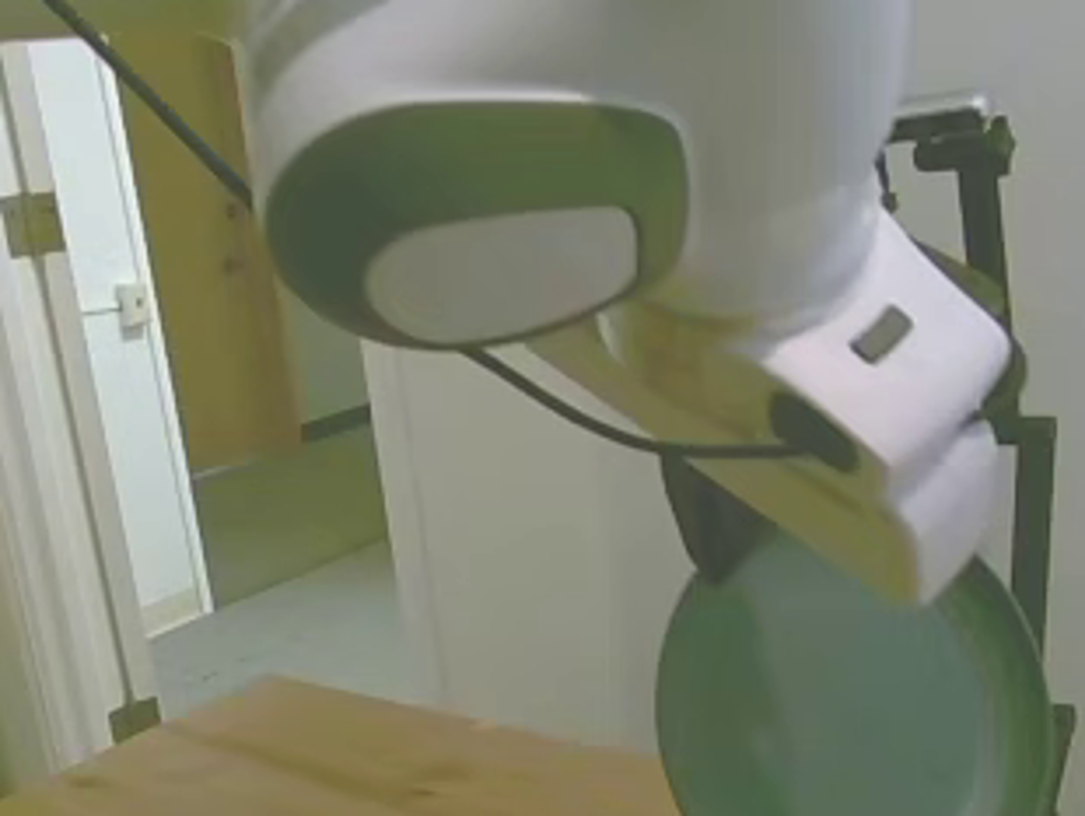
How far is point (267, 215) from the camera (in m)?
0.355
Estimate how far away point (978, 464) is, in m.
0.436
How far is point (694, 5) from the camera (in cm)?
31.7
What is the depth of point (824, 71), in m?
0.333
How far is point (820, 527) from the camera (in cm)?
48.1
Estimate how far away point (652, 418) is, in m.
0.519
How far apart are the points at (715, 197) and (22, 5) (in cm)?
20.8
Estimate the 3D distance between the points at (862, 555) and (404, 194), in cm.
22.5
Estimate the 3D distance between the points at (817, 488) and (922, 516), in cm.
4.7
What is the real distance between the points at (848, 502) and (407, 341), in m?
0.172
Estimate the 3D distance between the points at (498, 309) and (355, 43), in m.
0.075
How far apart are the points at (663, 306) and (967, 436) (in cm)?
10.7
